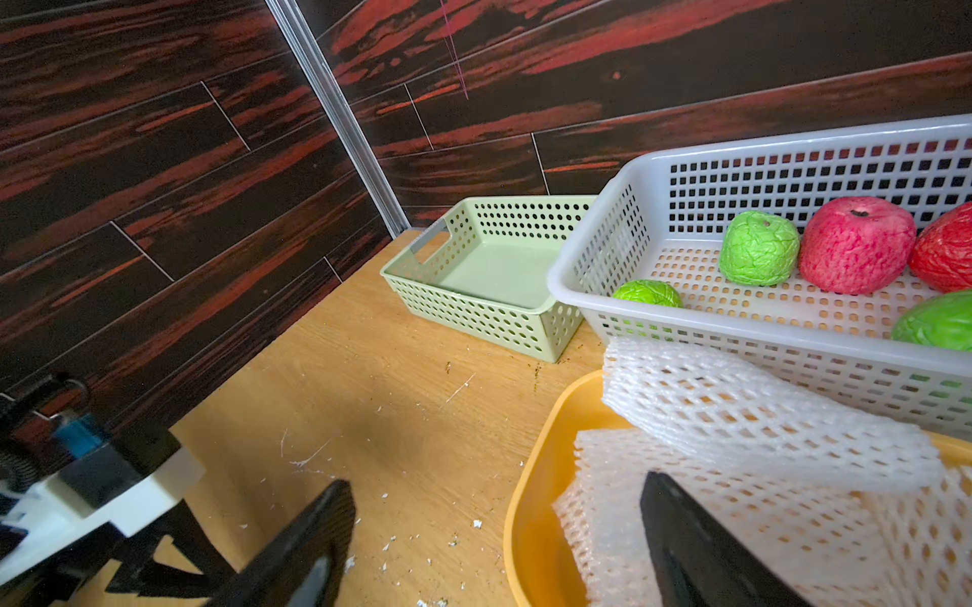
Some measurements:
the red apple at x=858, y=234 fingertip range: 14.1 inches
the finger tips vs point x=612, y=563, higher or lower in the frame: higher
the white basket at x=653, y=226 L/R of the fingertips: right
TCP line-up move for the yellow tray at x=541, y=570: right: 1.2 inches, then down: 5.8 inches
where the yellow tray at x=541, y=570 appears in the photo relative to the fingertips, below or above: below
